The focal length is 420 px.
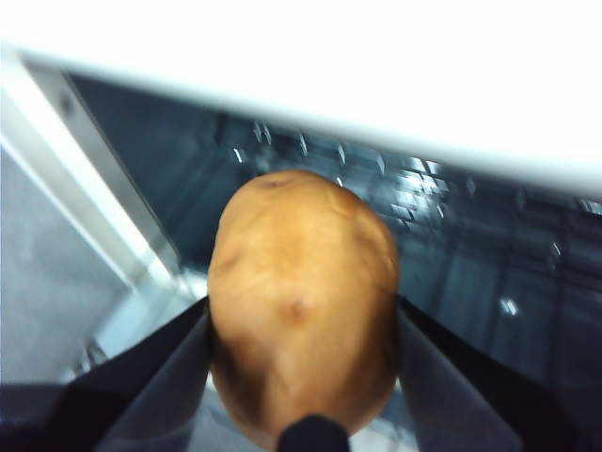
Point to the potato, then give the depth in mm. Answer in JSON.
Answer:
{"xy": [302, 302], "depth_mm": 98}

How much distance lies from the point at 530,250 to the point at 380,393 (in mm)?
166

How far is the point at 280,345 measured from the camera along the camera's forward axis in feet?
0.313

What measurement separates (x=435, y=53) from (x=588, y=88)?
27mm

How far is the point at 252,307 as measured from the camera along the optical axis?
10.0 centimetres

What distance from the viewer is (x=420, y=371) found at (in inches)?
4.13

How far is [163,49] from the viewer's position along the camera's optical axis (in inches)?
3.69

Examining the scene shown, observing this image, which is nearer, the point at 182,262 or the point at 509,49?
the point at 509,49

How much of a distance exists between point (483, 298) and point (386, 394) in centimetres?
14.1

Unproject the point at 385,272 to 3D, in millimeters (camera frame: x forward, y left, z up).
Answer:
(114, -21, -13)

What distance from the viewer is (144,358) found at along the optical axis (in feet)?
0.294

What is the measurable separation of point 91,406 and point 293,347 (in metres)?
0.042

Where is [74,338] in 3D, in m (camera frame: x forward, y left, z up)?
(0.272, 0.149, -0.073)

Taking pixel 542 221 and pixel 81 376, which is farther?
pixel 542 221

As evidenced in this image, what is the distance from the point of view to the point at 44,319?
282 millimetres

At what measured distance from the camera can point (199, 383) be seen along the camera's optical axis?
0.109 metres

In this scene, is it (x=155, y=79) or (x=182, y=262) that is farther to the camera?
(x=182, y=262)

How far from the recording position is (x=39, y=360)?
26.5 centimetres
